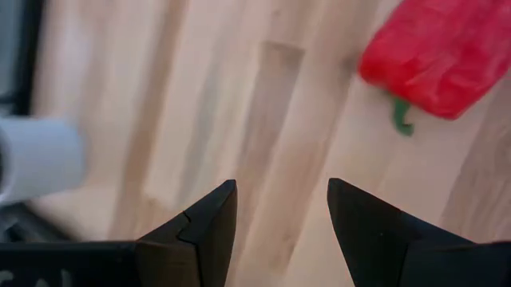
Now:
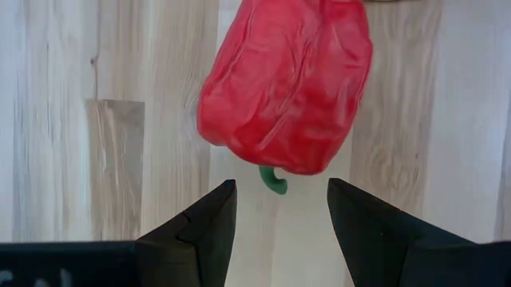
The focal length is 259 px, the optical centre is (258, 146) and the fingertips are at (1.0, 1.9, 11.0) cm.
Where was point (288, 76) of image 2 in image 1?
[453, 31]
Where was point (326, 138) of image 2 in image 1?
[469, 86]
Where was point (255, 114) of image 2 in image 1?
[416, 57]
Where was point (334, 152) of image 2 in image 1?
[472, 102]
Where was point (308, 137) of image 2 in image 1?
[453, 83]
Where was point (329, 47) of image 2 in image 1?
[497, 11]
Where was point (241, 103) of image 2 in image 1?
[407, 47]
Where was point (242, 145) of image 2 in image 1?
[396, 82]
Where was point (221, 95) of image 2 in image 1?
[391, 40]
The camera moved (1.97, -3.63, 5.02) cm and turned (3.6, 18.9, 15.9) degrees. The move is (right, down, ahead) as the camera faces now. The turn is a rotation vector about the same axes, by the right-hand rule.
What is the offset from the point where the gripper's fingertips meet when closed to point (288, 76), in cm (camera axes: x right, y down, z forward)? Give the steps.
In image 1: (453, 31)
Lens distortion: too large to triangulate
Depth by eye ≈ 9.7 cm
Right of the camera = (x − centre x) × depth / focal length = (288 − 258) × 9.7 / 259 = 1.1 cm
Down from the camera = (y − centre y) × depth / focal length = (76 − 146) × 9.7 / 259 = -2.6 cm
Offset = (right, down, depth) − fingertips = (1.1, -2.6, 9.7) − (1.0, 1.9, 11.0) = (0.1, -4.5, -1.3) cm
Between the fingers? no
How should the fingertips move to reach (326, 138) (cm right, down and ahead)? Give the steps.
In image 1: (469, 86)
Lens distortion: small
With the camera's turn undone = (469, 86) rotated by (-3.6, -18.9, -15.9) degrees = (336, 76)
Parallax in y = 76 − 138 = -62 px
Pixels from centre = 76 − 146 = -70 px
Depth = (focal length × move down − pixels from centre × move ahead) / parallax = (259 × (-3.63) − (-70) × 5.02) / (-62) = (-940.17 − (-351.4)) / (-62) = -588.77 / (-62) = 9.5 cm
Right of the camera = (x − centre x) × depth / focal length = (326 − 258) × 9.5 / 259 = 2.5 cm
Down from the camera = (y − centre y) × depth / focal length = (138 − 146) × 9.5 / 259 = -0.3 cm
Offset = (right, down, depth) − fingertips = (2.5, -0.3, 9.5) − (1.0, 1.9, 11.0) = (1.5, -2.2, -1.5) cm
Between the fingers? no
